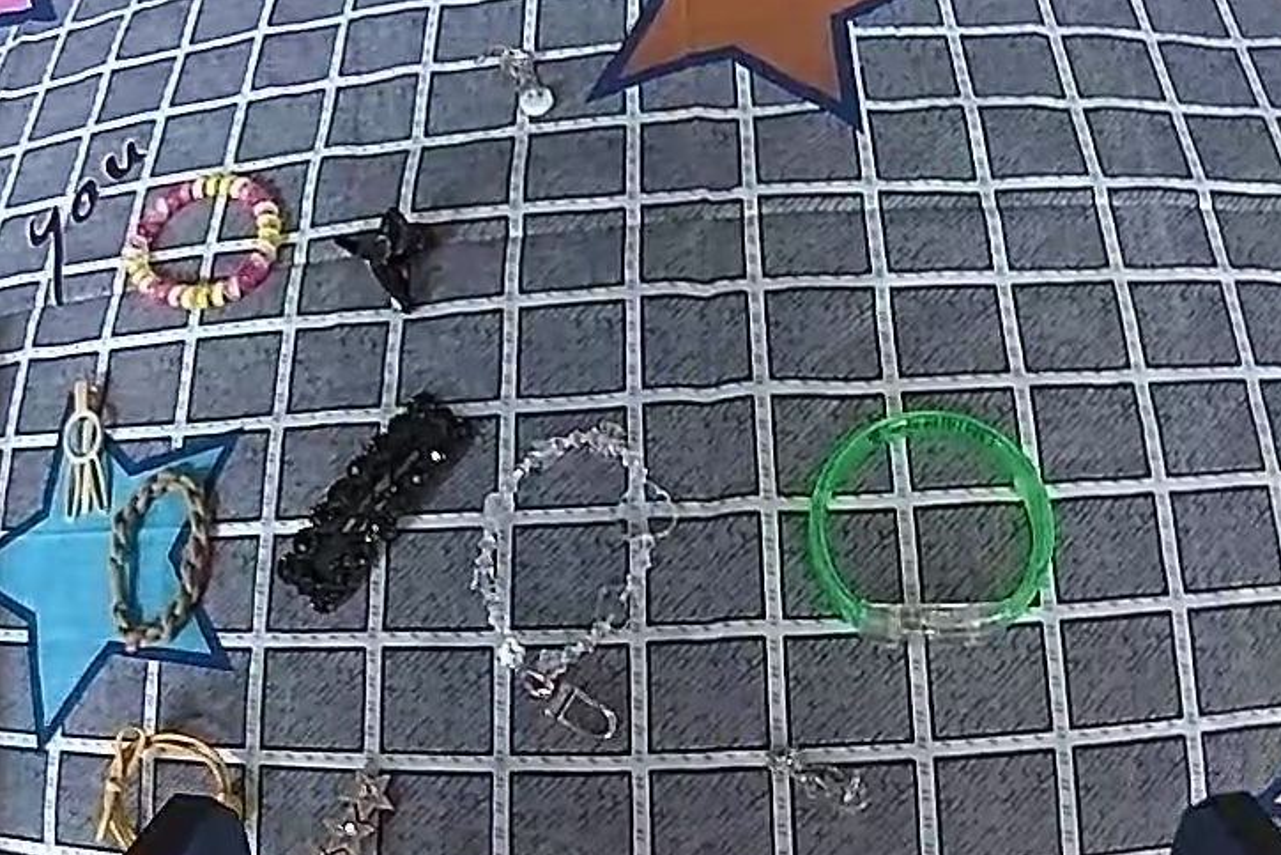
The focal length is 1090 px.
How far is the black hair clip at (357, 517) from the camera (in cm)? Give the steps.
True size ≈ 7.9 cm
Edge pixels: (300, 594), (443, 404)
Size in pixels = √((443 - 300)² + (594 - 404)²) = 238 px
Distance from the camera = focal length · true size / size in pixels = 1090 · 7.9 / 238 = 36.2 cm
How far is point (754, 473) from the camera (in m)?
0.343
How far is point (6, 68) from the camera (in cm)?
44.8
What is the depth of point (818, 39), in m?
0.401
